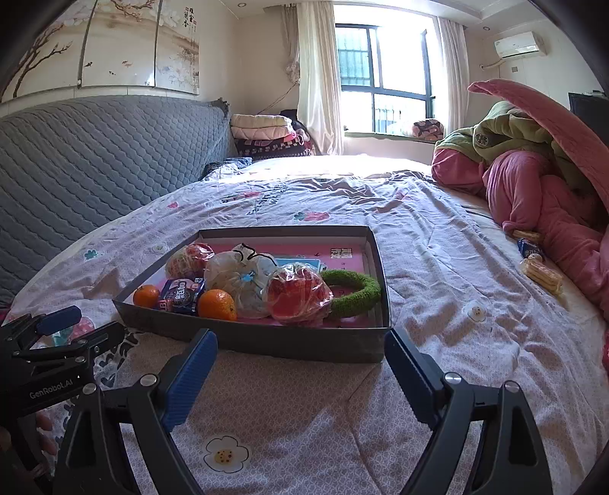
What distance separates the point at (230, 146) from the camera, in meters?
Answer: 1.653 meters, roughly.
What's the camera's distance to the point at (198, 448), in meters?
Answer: Looks like 0.115 meters.
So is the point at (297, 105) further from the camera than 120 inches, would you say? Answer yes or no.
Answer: no
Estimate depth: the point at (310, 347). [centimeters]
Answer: Depth: 17.5 centimeters.
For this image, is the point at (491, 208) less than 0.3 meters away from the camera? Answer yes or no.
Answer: no
